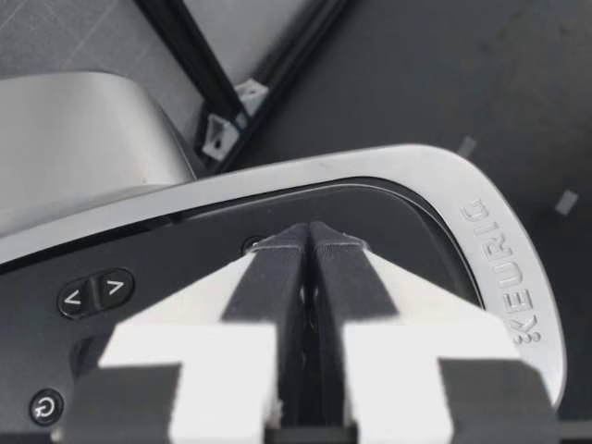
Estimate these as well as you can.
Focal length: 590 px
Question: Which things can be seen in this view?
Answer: A Keurig machine, its buttons, and gripper fingers.

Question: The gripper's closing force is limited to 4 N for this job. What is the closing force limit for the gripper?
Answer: 4 N

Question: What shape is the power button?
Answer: The power button is round.

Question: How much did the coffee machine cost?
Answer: The photo can't show what the machine cost.

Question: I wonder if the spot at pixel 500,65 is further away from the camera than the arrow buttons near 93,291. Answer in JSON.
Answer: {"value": true}

